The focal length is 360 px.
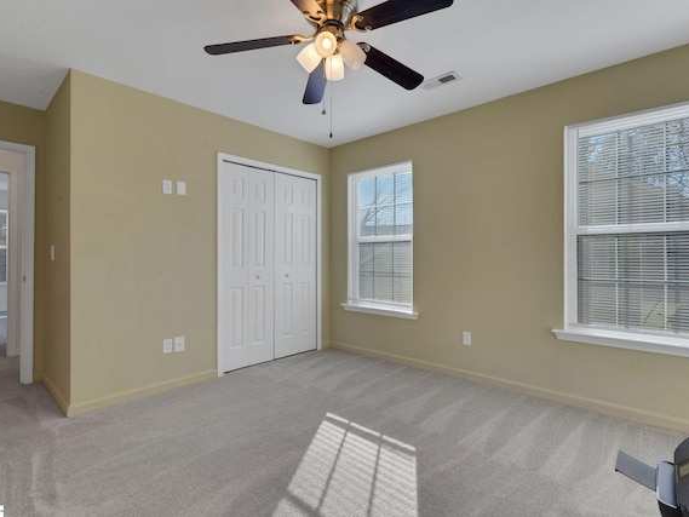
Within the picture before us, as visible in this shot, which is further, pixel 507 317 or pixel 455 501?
pixel 507 317

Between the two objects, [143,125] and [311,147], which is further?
[311,147]

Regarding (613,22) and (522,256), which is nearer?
(613,22)

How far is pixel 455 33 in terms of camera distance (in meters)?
2.25

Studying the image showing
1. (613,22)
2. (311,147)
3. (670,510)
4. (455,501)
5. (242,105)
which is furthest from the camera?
(311,147)

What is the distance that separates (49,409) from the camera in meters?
2.86

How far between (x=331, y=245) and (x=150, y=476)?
10.4 feet

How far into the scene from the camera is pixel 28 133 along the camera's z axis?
342 cm

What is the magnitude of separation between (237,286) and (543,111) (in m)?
3.26

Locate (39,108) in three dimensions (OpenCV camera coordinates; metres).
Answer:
(-2.84, -1.40, 3.45)

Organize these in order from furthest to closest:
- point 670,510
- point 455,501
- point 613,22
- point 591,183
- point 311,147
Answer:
1. point 311,147
2. point 591,183
3. point 613,22
4. point 455,501
5. point 670,510

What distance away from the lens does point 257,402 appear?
2.95 meters

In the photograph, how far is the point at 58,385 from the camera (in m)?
3.05

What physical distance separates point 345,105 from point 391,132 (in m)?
0.86

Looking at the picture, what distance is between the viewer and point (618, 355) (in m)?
2.59

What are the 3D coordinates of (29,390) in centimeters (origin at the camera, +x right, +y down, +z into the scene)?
(-279, 117, 329)

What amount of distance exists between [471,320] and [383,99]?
2.19 m

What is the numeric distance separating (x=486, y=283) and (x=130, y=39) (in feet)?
10.8

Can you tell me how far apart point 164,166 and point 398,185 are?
2.37 meters

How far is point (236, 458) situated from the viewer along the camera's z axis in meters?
2.14

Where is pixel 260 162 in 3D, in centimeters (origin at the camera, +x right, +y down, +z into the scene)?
(-91, -105, 397)

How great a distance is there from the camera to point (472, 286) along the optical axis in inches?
133

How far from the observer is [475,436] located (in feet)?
7.70
